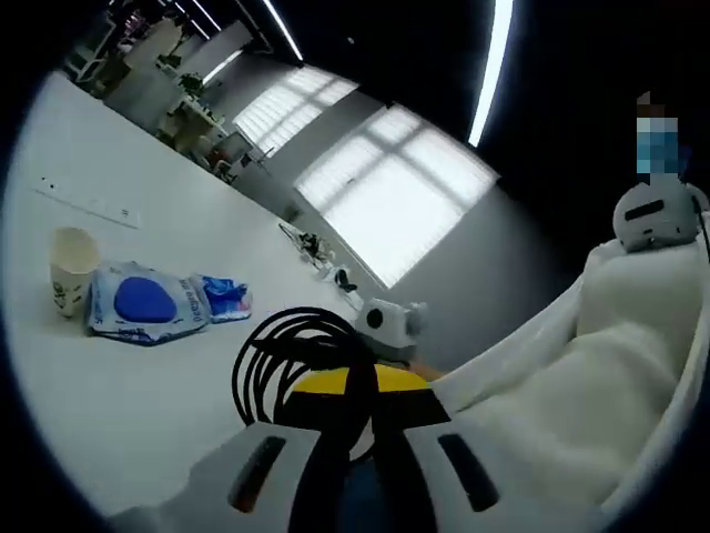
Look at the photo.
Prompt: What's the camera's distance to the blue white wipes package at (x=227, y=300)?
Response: 40.8 cm from the camera.

